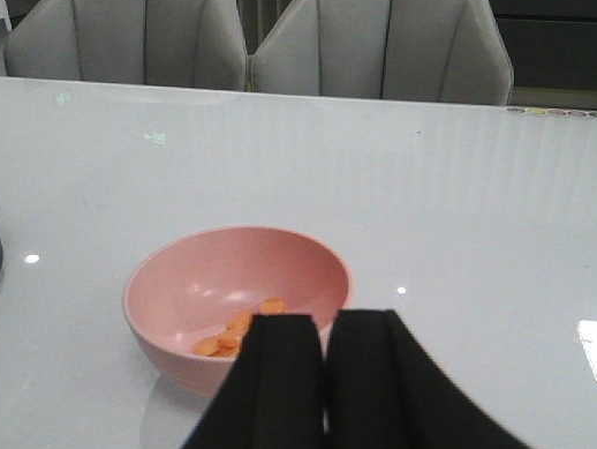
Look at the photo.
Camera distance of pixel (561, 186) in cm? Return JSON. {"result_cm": 59.8}
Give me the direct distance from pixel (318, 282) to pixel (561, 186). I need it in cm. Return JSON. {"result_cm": 34.7}
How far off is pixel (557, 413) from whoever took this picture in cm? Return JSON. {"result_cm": 33.5}
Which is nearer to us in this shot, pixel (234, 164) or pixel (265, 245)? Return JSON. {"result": "pixel (265, 245)"}
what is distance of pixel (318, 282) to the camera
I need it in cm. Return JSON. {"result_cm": 38.9}
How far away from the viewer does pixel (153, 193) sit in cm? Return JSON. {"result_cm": 58.1}
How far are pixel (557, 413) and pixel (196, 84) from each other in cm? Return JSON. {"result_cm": 96.7}
